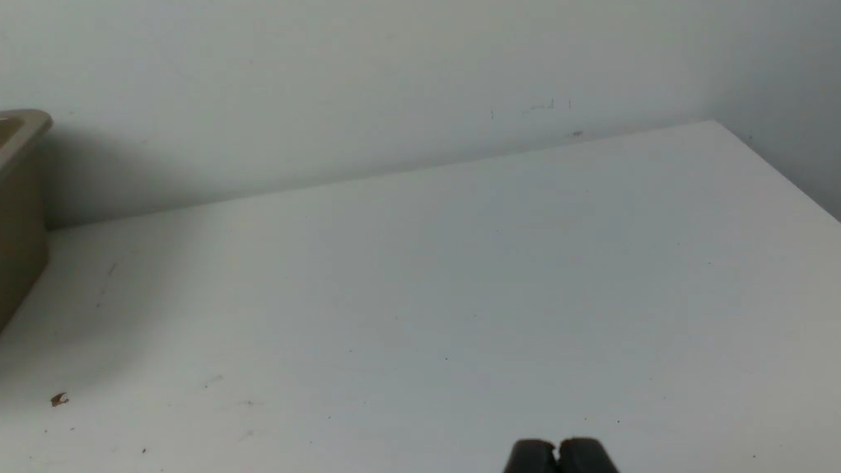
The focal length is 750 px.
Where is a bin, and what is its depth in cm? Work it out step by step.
Pixel: (10, 214)
Opposite edges: (21, 110), (21, 303)
Apparent span = 303 - 110 = 193 px
Actual span ≈ 12.0 cm
Distance = focal length · actual span / apparent span = 750 · 12.0 / 193 = 46.6 cm
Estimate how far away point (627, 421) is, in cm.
33.8
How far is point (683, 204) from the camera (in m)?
0.499
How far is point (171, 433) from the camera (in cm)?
35.4
